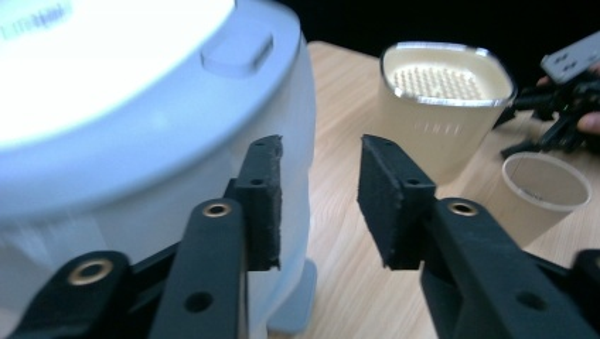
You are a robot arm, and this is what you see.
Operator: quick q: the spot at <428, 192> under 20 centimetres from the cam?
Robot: yes
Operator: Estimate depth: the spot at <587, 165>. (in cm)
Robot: 42.5 centimetres
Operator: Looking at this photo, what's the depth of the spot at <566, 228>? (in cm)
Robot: 35.3 centimetres
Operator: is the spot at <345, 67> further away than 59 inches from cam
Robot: no
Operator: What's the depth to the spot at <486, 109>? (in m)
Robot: 0.311 metres
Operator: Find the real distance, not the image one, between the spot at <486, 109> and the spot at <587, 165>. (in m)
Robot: 0.247 metres
